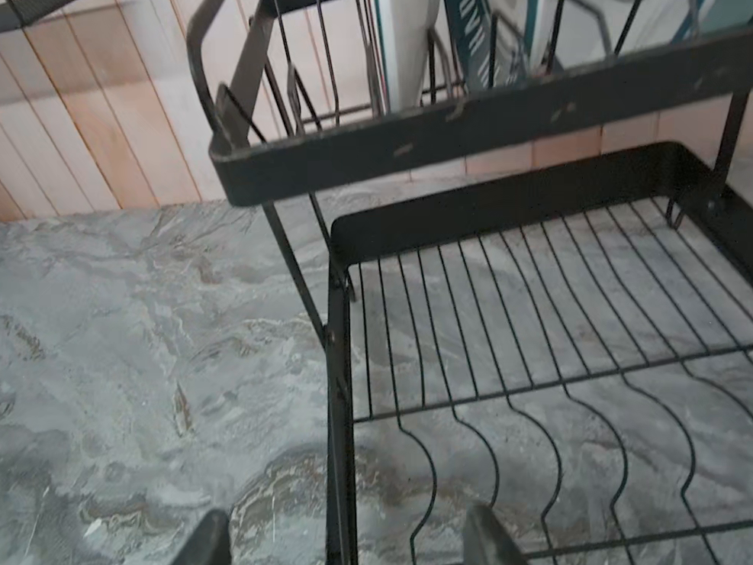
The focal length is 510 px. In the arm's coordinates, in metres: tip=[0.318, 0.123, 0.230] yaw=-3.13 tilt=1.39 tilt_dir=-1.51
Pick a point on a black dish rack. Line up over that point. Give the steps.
Black dish rack: pixel (663, 472)
Spot straight below the gripper: below the picture
Error right in the picture ~ 0.124 m
Error up in the picture ~ 0.102 m
Picture right, in the arm's axes = (cos(yaw), sin(yaw)) = (cos(-3.13), sin(-3.13)) = (-1.000, -0.012)
Picture up, in the arm's axes = (-sin(yaw), cos(yaw)) = (0.012, -1.000)
Move = error right * picture right + error up * picture up = 0.124 * (-1.000, -0.012) + 0.102 * (0.012, -1.000) = (-0.123, -0.103) m
New position = tip + move = (0.318, 0.123) + (-0.123, -0.103) = (0.195, 0.020) m
Distance to move = sqrt((-0.123)**2 + (-0.103)**2) = 0.160 m
Lined up to begin with (within 0.02 m)? 0.160 >= 0.02, so no
